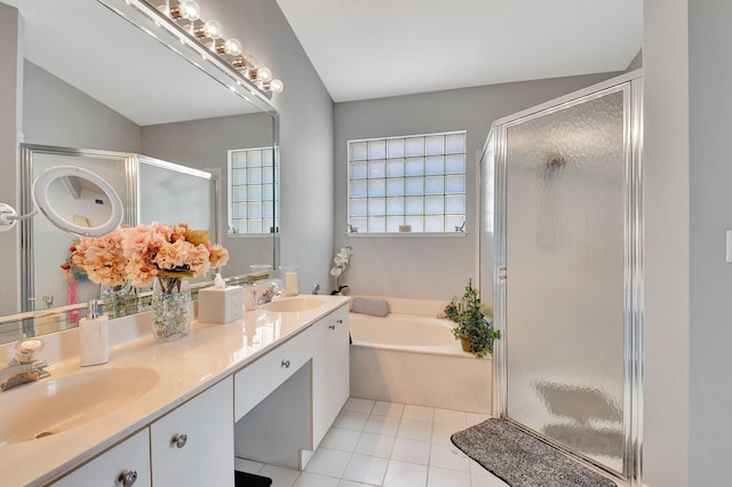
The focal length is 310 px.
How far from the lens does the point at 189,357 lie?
3.24ft

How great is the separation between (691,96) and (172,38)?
208cm

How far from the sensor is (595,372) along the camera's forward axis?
5.24 ft

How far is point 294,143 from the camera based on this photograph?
239cm

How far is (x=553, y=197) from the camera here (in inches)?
69.0

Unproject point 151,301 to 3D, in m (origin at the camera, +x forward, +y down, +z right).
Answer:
(1.19, 0.22, -0.82)

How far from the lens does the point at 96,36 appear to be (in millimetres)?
1073

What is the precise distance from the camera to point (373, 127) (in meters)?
3.20

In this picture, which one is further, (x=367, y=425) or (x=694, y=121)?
(x=367, y=425)

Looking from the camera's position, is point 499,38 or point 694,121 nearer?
point 694,121

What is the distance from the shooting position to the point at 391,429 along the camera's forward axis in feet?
6.36

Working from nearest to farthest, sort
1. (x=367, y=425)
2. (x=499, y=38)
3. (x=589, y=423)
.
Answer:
(x=589, y=423), (x=367, y=425), (x=499, y=38)

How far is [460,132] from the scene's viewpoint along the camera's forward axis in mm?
2988

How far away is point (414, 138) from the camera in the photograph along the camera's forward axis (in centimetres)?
320

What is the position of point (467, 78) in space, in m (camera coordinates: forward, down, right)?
(2.82, -1.50, 0.92)

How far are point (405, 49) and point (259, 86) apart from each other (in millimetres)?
1266

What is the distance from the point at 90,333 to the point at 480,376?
2.09 m

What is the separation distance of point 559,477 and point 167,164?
92.6 inches

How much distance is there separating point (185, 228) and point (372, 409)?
172 centimetres

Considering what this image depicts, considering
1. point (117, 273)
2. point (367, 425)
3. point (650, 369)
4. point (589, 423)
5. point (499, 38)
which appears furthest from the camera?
point (499, 38)

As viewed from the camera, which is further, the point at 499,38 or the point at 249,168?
the point at 499,38

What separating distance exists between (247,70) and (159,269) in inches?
52.7

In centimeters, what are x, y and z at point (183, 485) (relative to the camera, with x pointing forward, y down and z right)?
(77, 60, -45)
